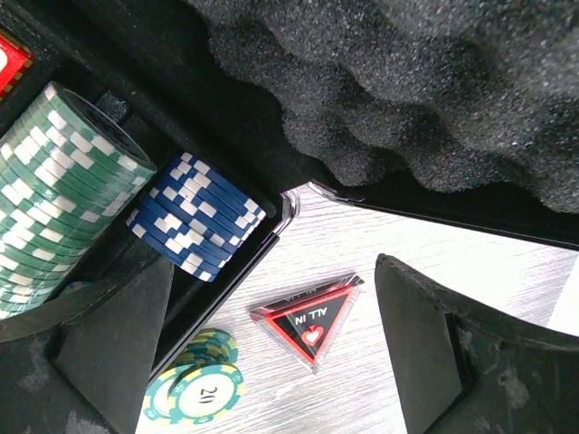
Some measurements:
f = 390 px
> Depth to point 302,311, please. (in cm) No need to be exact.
22
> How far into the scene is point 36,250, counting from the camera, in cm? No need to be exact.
11
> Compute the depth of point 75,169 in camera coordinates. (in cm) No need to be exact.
11
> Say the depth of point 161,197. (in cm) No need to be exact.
13
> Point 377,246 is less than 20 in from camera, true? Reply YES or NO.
YES
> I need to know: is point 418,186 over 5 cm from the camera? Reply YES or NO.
YES
